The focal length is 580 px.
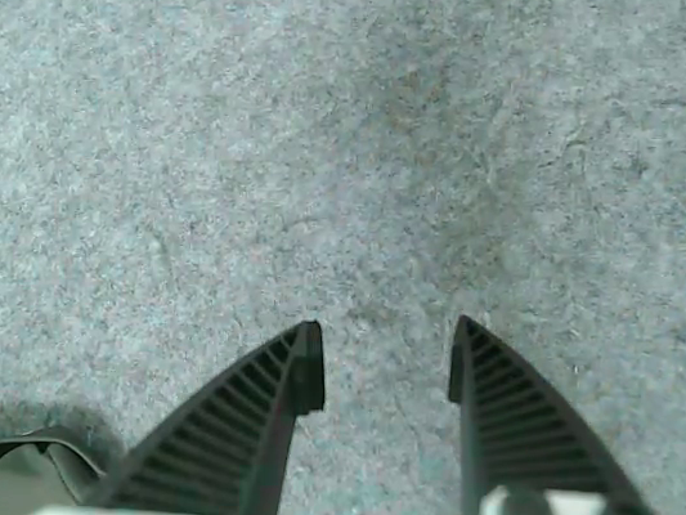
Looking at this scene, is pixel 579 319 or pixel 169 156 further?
pixel 169 156

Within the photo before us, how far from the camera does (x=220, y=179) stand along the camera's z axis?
12.10 inches

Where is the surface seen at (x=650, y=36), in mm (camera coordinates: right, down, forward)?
(148, -106, 274)

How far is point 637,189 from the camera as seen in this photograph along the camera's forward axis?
27.2cm

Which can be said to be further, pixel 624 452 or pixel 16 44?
pixel 16 44

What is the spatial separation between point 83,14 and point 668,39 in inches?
12.08

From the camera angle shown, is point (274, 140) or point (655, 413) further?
point (274, 140)

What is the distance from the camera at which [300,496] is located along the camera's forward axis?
293mm

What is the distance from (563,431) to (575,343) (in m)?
0.198

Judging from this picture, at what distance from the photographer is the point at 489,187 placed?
284 mm

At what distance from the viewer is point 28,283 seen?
32.3cm

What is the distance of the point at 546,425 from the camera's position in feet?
0.307

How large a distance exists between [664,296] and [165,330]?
0.809 feet

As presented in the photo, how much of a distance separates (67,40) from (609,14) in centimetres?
28.7

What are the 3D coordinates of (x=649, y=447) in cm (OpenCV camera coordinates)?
(14.1, 8.7, 26.6)

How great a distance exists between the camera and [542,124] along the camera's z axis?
281 mm

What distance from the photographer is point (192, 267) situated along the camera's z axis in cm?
30.8

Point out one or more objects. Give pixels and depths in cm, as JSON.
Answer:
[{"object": "olive shirt", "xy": [9, 461], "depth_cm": 28.6}]
